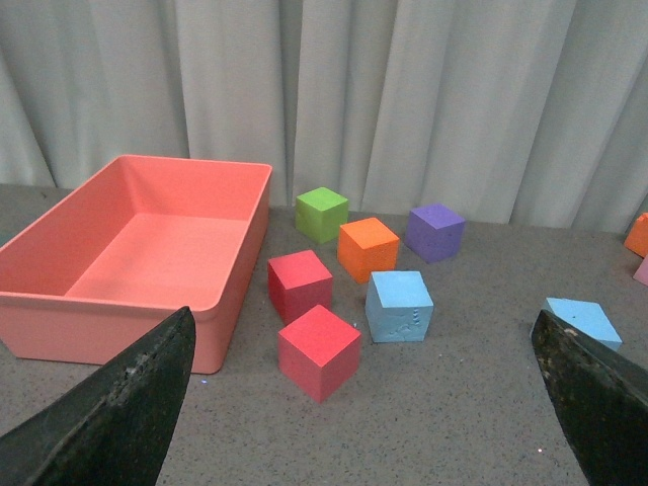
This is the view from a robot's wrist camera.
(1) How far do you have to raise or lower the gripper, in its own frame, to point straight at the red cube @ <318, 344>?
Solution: 0.202 m down.
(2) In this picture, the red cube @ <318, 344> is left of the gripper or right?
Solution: Left.
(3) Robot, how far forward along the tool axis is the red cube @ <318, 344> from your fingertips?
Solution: ~0.206 m.
